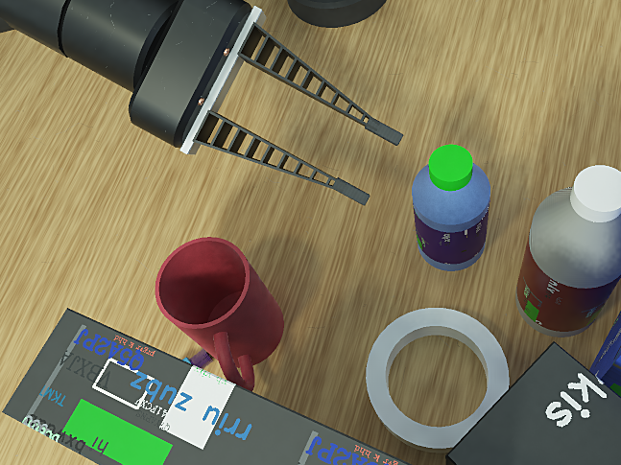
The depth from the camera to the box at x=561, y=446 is 27.5 centimetres.
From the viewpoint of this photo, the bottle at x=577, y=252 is 38.8 centimetres away.
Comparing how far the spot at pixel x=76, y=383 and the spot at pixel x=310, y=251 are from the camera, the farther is the spot at pixel x=310, y=251.
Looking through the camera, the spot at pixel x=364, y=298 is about 55.0 centimetres away.
